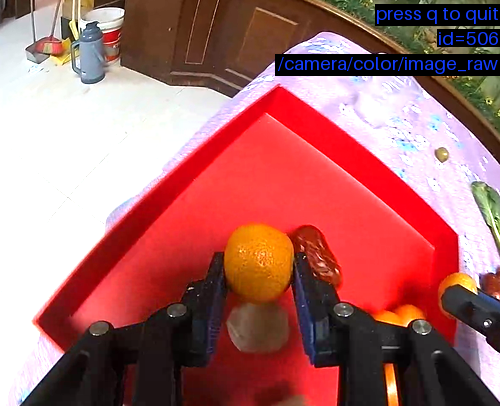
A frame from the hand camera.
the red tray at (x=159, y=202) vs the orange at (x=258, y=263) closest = The orange.
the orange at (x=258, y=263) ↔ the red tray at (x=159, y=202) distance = 6.6 centimetres.
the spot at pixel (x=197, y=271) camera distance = 14.0 centimetres.
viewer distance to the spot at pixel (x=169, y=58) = 123.4 centimetres.
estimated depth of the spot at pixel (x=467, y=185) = 33.9 centimetres.
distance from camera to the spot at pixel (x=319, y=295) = 8.8 centimetres.
